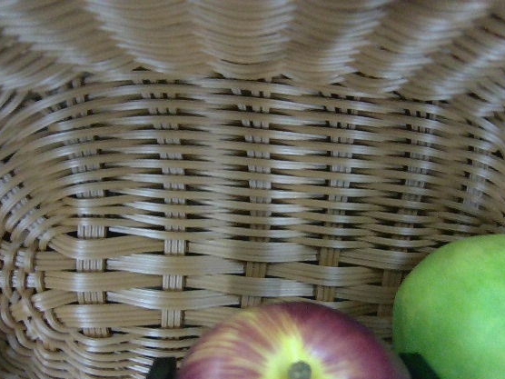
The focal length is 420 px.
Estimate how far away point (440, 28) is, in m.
0.118
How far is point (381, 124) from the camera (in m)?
0.169
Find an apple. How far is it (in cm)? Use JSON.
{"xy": [293, 368], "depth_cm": 12.4}
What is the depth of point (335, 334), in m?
0.133
